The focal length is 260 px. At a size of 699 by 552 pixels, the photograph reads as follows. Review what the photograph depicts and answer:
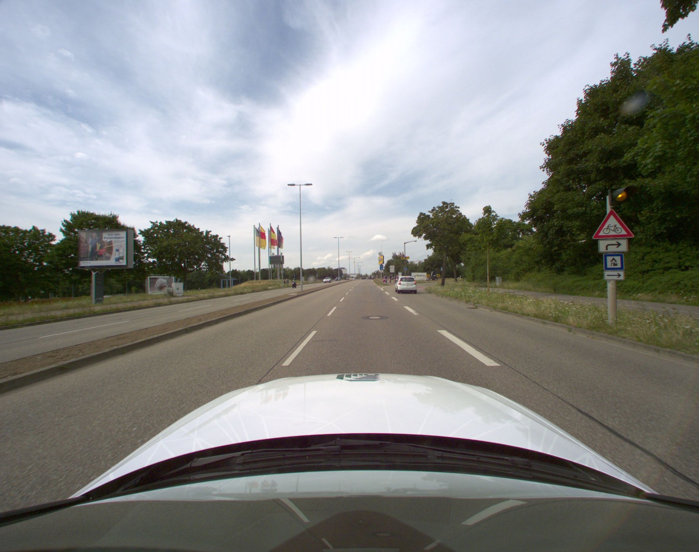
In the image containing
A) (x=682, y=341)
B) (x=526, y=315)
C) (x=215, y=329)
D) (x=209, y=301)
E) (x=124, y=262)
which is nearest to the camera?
(x=682, y=341)

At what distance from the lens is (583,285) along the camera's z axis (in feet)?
49.6

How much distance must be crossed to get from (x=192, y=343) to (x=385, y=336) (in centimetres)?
465

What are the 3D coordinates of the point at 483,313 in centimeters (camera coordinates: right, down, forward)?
(509, 153, 1027)

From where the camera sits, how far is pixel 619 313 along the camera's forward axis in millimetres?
6948

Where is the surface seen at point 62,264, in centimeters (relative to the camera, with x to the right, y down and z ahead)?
(-3990, -136, 3572)

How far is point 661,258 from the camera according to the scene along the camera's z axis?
1171 cm

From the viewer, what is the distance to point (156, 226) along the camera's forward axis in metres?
42.9

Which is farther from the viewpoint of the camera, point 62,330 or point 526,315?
point 62,330

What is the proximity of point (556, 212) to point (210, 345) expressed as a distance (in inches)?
740

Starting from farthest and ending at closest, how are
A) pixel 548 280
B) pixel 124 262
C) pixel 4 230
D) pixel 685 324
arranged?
pixel 4 230
pixel 124 262
pixel 548 280
pixel 685 324

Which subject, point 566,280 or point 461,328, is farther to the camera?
point 566,280

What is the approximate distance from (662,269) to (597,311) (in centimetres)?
729

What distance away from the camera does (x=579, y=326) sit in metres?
6.79

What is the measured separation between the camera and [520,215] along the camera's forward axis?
16.9 meters

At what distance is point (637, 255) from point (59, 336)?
23.3m

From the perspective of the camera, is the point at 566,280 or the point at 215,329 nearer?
the point at 215,329

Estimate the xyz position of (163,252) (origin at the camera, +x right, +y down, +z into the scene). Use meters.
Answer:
(-29.48, -3.42, 40.48)

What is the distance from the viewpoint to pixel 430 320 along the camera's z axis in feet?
28.9

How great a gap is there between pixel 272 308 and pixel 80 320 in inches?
362

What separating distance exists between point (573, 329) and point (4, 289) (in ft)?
223

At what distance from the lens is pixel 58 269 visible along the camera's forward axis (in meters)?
36.3

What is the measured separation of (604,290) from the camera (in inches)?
534
